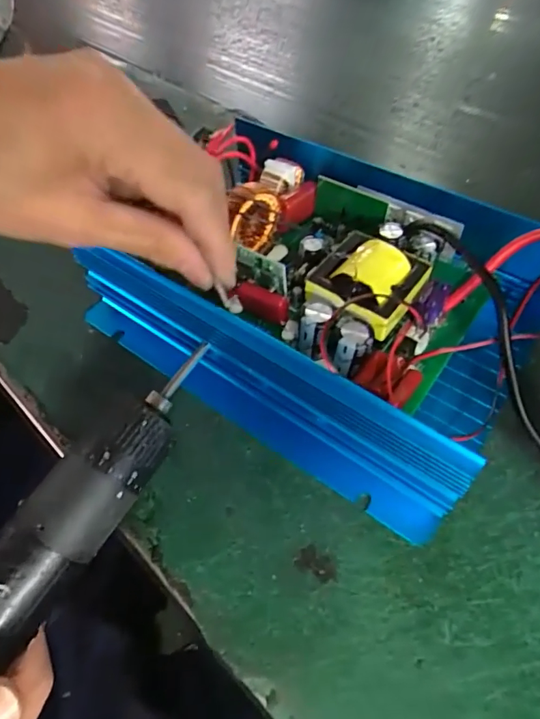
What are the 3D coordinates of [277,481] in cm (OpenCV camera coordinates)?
(0.3, 5.4, 20.8)

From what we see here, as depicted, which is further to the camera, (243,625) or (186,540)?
(186,540)

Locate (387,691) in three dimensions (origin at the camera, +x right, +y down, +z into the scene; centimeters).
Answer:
(4.1, 11.5, 16.2)

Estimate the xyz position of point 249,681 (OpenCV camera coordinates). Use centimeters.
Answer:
(-0.8, 11.5, 16.8)

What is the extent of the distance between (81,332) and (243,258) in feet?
0.359

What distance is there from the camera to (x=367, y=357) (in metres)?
0.204

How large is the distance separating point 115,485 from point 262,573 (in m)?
0.068

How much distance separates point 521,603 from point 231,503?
0.119m

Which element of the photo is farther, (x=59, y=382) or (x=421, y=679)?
(x=59, y=382)

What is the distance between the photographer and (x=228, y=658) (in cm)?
17.0

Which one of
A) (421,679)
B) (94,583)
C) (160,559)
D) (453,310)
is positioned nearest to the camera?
(421,679)

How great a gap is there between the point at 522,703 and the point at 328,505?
91 mm

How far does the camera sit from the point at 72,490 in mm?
179

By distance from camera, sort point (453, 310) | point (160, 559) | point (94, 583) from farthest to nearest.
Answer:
point (94, 583)
point (453, 310)
point (160, 559)

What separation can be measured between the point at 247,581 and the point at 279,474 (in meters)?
0.045

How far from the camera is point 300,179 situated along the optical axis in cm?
27.2

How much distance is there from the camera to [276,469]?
0.693 feet

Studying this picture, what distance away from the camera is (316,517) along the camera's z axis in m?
0.198

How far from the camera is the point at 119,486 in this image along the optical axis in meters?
0.184

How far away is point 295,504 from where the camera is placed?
202mm

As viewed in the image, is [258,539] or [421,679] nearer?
[421,679]

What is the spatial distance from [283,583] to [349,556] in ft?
0.094

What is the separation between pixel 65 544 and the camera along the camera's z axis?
0.573 ft
